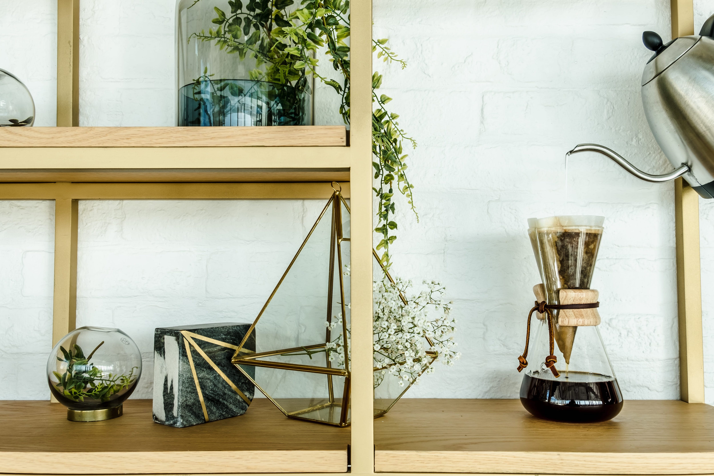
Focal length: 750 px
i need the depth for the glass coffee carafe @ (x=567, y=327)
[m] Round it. Approximately 0.78 m
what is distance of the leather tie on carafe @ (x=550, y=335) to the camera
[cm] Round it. Approximately 77 cm
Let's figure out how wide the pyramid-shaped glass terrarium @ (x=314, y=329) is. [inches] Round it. Approximately 7 in
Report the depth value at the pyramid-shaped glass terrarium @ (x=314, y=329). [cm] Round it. Approximately 78 cm
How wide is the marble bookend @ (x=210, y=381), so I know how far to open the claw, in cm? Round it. Approximately 11 cm
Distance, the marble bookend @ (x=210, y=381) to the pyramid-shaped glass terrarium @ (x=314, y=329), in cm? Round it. Approximately 12 cm
